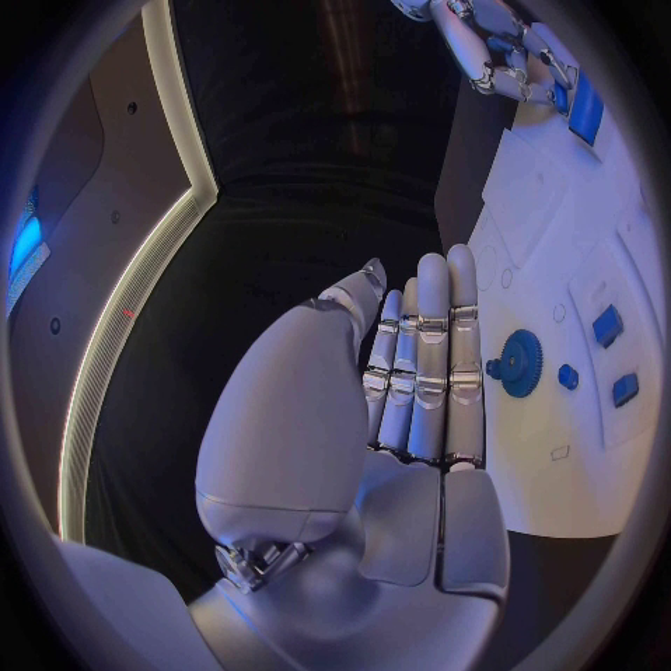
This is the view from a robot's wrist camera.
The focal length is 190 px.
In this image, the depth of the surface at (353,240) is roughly 31.3 inches.
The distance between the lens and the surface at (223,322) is 29.2 inches.
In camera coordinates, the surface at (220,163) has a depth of 46.4 inches.
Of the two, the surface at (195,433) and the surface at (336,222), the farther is the surface at (336,222).
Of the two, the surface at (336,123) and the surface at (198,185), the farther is the surface at (198,185).
